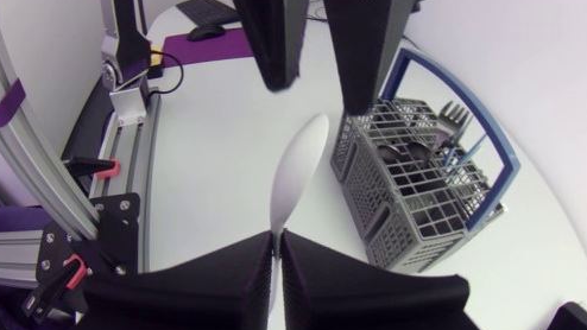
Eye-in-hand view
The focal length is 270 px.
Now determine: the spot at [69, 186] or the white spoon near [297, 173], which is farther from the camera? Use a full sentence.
Comparing how far the spot at [69, 186] and the white spoon near [297, 173] are from the camera, the farther is the spot at [69, 186].
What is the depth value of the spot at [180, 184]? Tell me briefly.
The spot at [180, 184] is at a depth of 38.0 cm.
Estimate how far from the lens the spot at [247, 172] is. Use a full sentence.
Seen from the camera, the spot at [247, 172] lies at a depth of 40.9 cm.
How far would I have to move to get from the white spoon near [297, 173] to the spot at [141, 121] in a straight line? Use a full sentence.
The real-world distance between the white spoon near [297, 173] and the spot at [141, 121] is approximately 40.8 cm.
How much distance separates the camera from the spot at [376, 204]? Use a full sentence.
In camera coordinates, the spot at [376, 204] has a depth of 30.3 cm.
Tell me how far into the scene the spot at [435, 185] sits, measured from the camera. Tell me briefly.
The depth of the spot at [435, 185] is 26.8 cm.
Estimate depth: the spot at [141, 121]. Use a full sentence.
The camera's distance to the spot at [141, 121] comes out to 40.6 cm.
